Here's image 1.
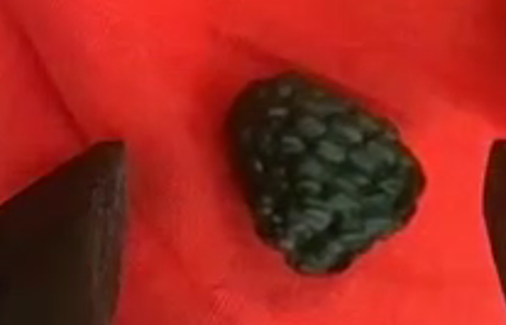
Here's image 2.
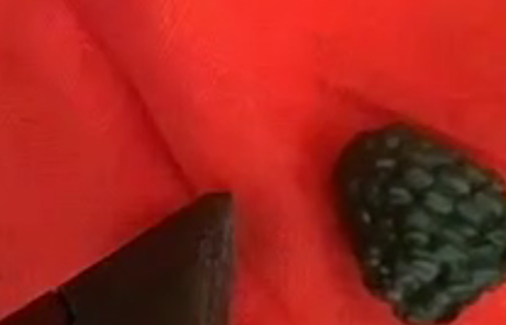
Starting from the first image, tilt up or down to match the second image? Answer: Up
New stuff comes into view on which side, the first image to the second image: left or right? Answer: Left
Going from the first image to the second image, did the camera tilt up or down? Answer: Up
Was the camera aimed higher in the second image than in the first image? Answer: Yes
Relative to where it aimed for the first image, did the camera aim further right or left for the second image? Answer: Left
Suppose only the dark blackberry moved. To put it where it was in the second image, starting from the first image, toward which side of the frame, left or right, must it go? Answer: Right
